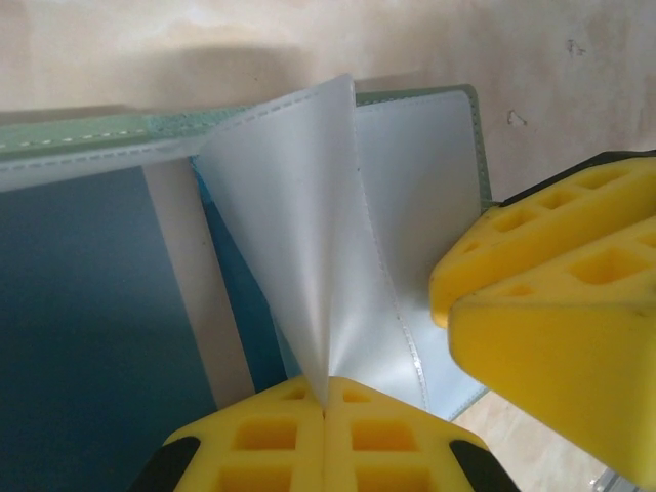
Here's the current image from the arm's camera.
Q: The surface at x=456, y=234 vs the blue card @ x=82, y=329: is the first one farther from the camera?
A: yes
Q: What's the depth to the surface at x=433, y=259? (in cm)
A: 11.0
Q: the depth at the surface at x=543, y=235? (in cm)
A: 9.6
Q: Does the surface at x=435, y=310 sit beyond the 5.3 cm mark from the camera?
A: yes
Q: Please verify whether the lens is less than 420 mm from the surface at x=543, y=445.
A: yes
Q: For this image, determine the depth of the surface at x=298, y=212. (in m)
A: 0.076
